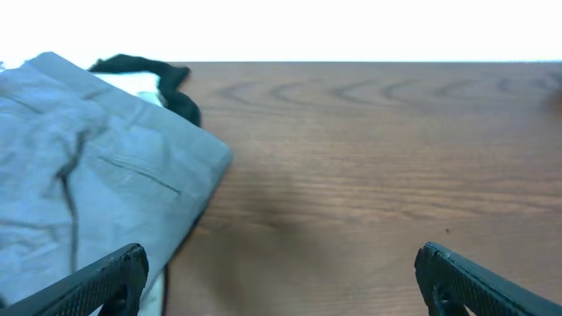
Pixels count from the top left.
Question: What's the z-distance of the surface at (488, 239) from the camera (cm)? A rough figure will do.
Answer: 35 cm

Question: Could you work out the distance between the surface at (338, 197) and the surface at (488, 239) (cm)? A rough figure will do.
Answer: 19 cm

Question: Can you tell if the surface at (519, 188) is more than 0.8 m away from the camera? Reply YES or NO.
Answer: NO

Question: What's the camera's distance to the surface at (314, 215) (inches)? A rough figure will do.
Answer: 14 in

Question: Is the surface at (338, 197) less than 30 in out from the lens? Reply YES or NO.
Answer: YES

